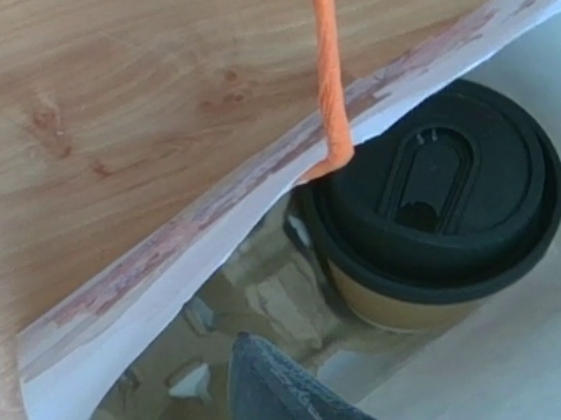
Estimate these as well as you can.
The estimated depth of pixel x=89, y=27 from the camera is 42.2 centimetres.
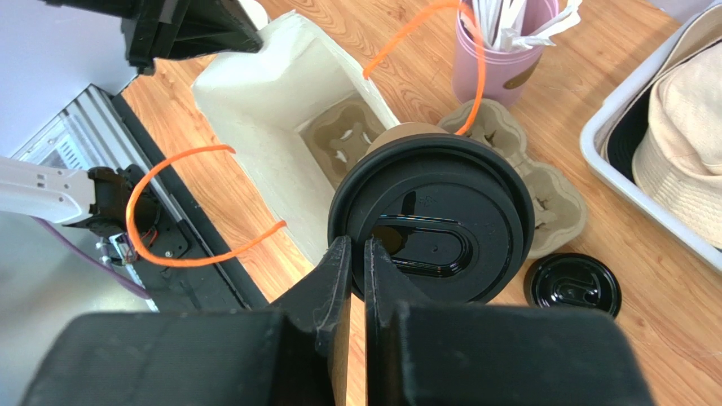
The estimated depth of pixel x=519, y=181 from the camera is 14.7 centimetres.
